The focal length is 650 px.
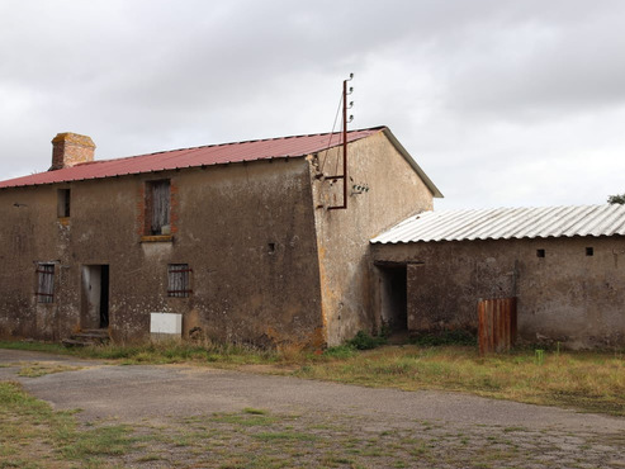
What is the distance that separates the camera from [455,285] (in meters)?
15.1

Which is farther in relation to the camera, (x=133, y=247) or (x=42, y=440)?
(x=133, y=247)

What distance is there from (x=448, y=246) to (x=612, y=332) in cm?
409

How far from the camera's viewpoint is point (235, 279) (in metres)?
15.3

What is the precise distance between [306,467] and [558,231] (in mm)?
10556

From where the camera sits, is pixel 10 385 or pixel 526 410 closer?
pixel 526 410

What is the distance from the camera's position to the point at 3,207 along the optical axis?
64.4ft

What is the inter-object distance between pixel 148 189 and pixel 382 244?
20.0ft

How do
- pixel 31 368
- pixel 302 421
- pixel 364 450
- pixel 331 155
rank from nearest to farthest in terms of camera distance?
pixel 364 450 → pixel 302 421 → pixel 31 368 → pixel 331 155

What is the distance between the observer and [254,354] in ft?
47.3

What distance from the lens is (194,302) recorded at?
15854 millimetres

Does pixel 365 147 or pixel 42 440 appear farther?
pixel 365 147

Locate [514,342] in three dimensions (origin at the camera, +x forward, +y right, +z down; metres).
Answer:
(14.37, 4.53, 2.44)

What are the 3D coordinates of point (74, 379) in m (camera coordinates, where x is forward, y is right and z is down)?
(11.59, -4.08, 2.49)

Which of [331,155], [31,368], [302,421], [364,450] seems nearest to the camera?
[364,450]

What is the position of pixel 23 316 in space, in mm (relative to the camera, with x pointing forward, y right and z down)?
(18795, -7987, 2265)

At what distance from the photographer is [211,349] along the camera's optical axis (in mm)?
14819

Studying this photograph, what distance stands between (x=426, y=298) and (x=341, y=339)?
229 centimetres

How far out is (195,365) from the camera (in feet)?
44.6

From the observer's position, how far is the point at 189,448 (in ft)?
20.7

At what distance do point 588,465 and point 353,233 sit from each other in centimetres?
1087

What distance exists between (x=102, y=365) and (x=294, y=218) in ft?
16.5

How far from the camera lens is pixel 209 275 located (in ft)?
51.4
